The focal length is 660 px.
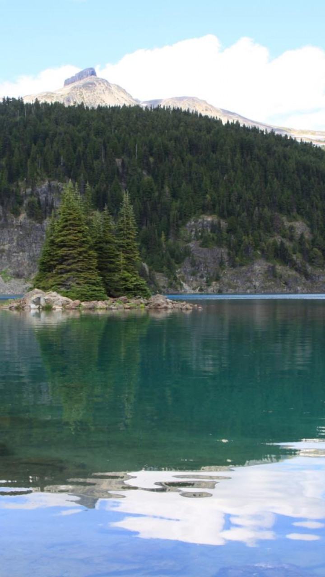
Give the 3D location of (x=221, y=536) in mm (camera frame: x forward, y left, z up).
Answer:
(8531, -762, -3191)

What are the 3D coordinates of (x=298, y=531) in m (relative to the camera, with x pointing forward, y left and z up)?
(8.76, -1.79, -3.20)

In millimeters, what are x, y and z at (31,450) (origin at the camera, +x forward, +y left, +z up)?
(13180, 2592, -3219)

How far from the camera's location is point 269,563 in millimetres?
7707

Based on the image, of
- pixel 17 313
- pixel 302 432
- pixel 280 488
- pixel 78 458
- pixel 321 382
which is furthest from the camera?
pixel 17 313

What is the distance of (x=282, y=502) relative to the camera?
10.0 meters

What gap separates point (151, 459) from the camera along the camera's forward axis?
41.0 feet

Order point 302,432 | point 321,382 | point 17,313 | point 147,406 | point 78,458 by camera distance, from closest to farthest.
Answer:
point 78,458 < point 302,432 < point 147,406 < point 321,382 < point 17,313

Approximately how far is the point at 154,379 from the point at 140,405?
497 cm

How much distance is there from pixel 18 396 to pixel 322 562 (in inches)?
524

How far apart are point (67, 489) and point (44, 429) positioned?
5.02 meters

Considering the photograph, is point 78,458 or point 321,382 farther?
point 321,382

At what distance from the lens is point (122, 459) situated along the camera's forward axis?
12.5 m

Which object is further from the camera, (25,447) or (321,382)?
(321,382)

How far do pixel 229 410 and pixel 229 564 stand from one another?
10020 mm

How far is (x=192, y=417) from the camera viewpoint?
16.7 metres

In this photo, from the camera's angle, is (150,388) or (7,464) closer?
(7,464)

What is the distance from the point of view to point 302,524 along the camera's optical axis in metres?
9.06

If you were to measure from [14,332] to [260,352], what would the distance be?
18.7 metres

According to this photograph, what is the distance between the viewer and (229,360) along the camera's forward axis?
29.0 m

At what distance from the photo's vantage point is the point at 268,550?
26.5ft

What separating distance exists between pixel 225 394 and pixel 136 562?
41.1 feet

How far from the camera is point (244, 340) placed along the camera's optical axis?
3938 cm
